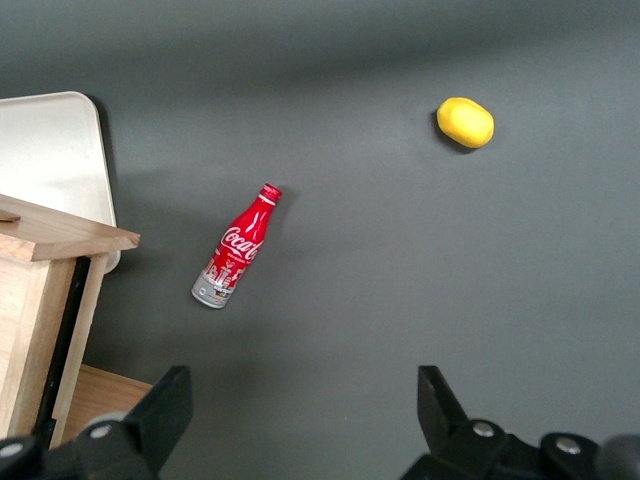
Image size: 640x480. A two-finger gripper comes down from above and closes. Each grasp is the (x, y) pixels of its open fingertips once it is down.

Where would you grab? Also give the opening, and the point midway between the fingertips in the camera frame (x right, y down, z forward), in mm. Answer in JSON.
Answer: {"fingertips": [[441, 143], [481, 103]], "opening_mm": 78, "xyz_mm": [193, -165, 541]}

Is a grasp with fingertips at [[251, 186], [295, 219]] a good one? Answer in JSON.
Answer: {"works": false, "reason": "off_balance"}

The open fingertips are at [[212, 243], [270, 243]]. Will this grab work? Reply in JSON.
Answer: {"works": true}

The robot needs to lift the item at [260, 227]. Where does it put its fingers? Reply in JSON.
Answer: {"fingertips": [[221, 230], [262, 257]]}

